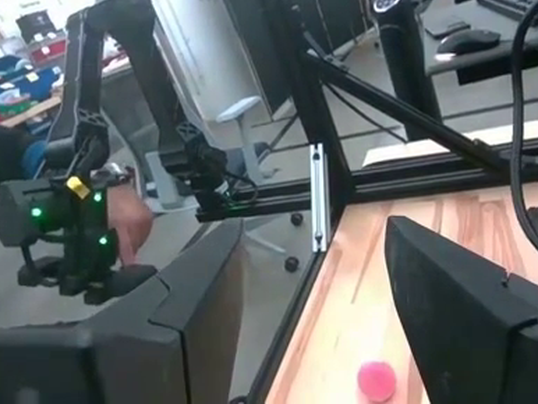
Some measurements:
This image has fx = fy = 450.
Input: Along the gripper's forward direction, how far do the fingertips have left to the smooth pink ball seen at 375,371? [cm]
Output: About 19.7 cm
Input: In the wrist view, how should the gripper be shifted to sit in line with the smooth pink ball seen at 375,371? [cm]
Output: 7.6 cm to the right and 24.9 cm down
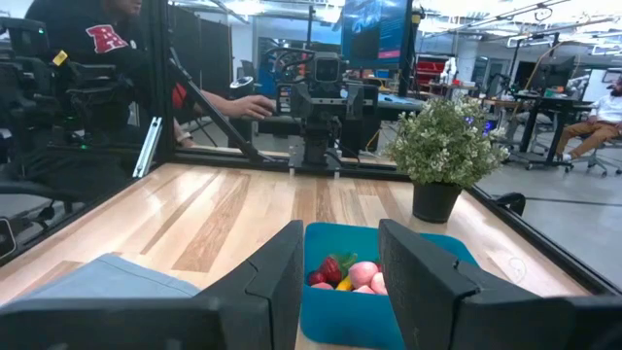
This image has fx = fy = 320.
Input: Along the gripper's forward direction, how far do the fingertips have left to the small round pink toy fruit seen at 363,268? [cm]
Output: About 19.4 cm
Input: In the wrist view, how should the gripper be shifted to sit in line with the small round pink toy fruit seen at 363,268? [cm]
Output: 4.7 cm to the right and 16.1 cm down
